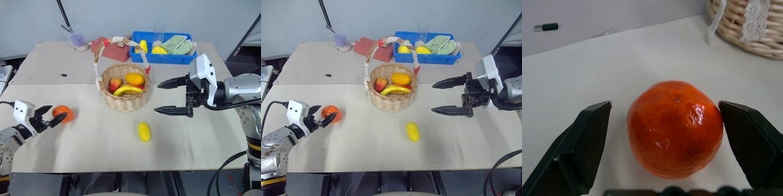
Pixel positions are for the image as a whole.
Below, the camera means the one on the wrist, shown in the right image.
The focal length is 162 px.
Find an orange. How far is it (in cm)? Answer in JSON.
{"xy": [675, 128], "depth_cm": 8.8}
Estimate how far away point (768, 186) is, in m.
0.063
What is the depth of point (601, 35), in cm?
26.5
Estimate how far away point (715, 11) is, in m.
0.227
